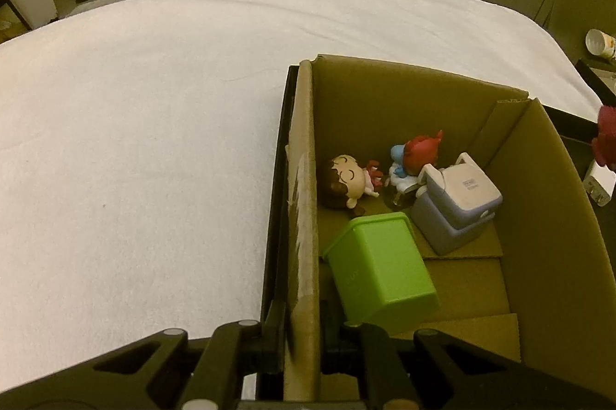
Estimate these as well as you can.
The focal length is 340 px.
the green block at (376,262) - width = 48 mm.
